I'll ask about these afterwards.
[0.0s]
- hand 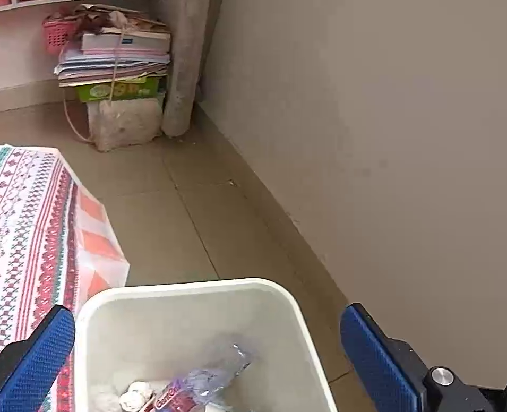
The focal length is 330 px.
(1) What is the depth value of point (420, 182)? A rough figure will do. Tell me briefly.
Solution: It's about 44 centimeters away.
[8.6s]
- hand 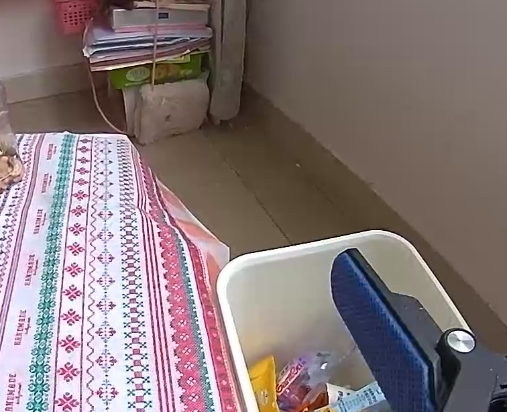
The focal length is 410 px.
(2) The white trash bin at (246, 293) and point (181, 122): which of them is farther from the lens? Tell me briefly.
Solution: My answer is point (181, 122).
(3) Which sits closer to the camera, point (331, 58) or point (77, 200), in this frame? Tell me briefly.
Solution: Point (77, 200) is the nearer one.
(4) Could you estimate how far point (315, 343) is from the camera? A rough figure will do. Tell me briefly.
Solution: 54 centimeters.
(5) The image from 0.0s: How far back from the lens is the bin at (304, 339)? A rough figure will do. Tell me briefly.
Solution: The camera is 30 centimeters from the bin at (304, 339).
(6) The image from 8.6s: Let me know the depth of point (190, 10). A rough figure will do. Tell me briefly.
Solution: 93 centimeters, roughly.
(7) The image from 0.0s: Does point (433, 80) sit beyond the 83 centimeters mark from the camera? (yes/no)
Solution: no
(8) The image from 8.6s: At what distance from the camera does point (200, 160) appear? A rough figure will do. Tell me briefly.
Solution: Roughly 101 centimeters from the viewpoint.
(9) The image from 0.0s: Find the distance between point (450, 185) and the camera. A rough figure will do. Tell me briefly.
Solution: 40 centimeters, roughly.
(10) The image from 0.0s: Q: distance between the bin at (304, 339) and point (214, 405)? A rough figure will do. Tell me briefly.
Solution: About 21 centimeters.
